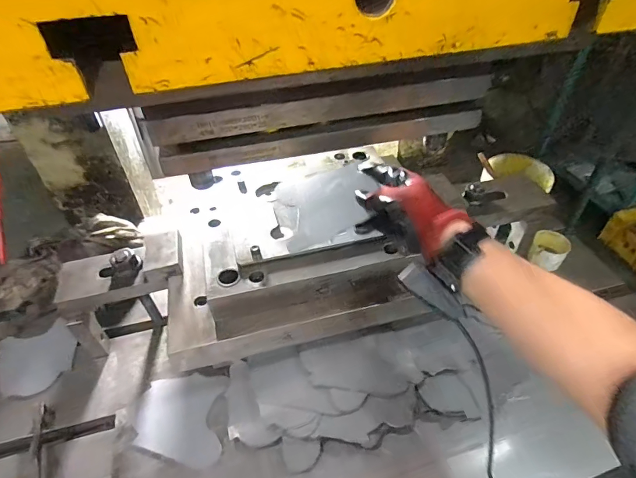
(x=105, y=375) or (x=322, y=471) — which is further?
(x=105, y=375)

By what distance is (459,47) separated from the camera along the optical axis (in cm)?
25.2

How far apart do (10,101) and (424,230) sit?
1.173 feet

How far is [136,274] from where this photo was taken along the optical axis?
1.976 ft

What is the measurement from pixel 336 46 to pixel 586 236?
7.355 ft

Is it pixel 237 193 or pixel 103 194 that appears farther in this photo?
pixel 103 194

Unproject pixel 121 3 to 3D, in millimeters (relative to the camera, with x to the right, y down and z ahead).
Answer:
(-94, -112, 191)

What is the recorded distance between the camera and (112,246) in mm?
730

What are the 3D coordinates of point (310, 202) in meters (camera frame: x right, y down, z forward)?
(-0.011, -0.050, 0.547)

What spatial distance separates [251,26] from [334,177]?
0.350 metres

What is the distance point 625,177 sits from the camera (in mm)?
2019

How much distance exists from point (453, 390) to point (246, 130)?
0.451m

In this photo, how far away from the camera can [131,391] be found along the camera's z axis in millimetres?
620

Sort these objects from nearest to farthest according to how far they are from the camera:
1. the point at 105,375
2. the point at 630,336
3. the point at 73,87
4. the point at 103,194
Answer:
the point at 73,87, the point at 630,336, the point at 105,375, the point at 103,194

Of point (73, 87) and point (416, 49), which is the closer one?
point (73, 87)

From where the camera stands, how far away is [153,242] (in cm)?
59.5

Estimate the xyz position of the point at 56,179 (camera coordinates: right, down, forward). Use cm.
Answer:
(-53.1, -12.0, 81.2)

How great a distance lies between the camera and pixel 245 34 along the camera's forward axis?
0.214 metres

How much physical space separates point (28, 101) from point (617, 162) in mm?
2468

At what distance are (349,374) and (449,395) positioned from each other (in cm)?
14.4

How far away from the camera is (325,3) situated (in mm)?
216

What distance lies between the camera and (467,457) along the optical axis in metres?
0.524

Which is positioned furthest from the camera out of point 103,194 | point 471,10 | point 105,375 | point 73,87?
point 103,194
